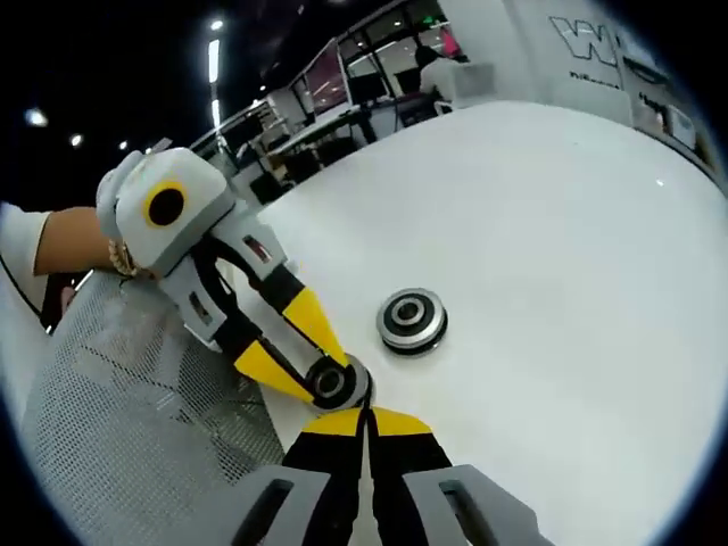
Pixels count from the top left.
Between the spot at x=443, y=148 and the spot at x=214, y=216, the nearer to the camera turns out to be the spot at x=214, y=216.
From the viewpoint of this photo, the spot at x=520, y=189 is 22 cm away.
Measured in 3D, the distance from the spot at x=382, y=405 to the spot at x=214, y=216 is 16 cm.
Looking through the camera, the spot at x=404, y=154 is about 41 cm away.
